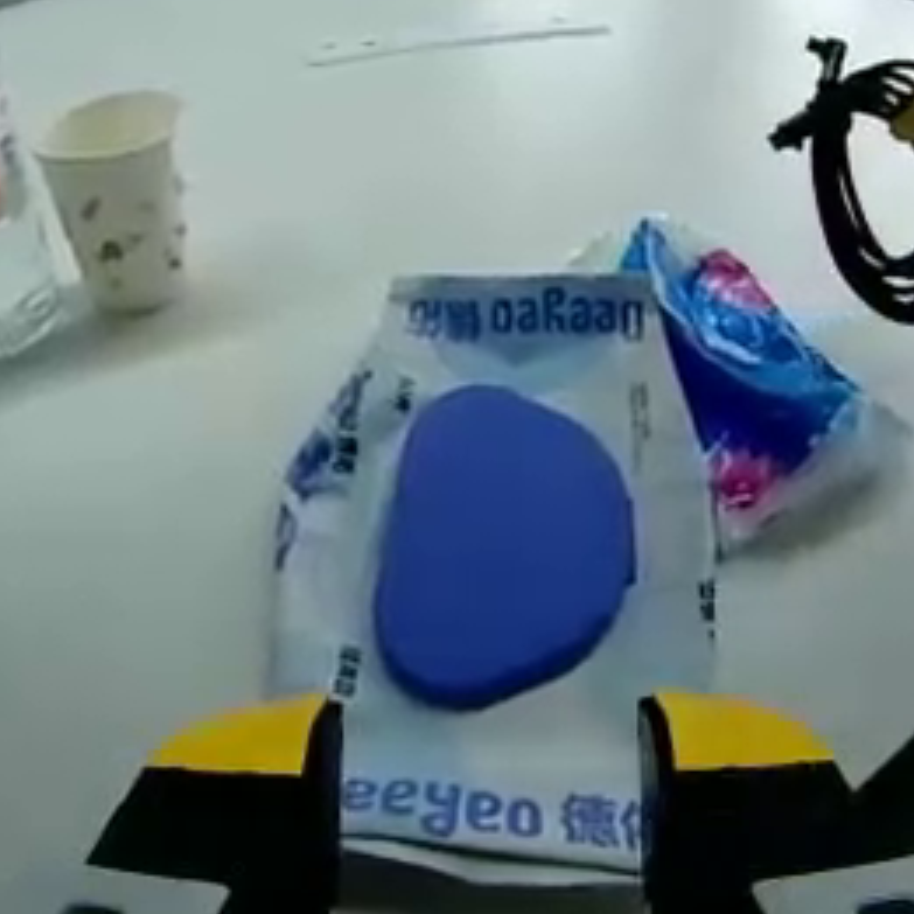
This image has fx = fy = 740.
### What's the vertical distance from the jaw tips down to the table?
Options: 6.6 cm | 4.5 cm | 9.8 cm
6.6 cm

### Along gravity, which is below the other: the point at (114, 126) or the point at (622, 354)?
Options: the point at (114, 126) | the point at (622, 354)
the point at (622, 354)

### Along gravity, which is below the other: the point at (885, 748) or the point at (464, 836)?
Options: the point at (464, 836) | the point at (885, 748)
the point at (885, 748)

